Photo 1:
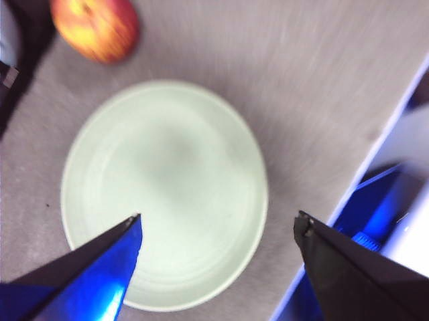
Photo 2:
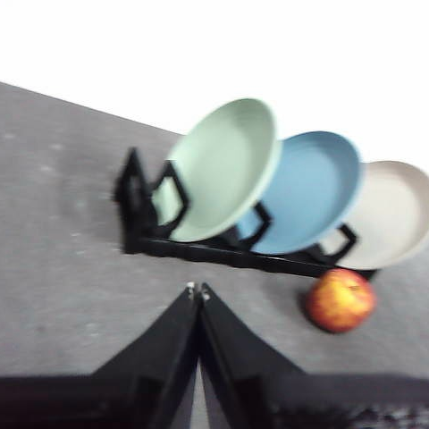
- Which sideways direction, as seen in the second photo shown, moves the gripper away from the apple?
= left
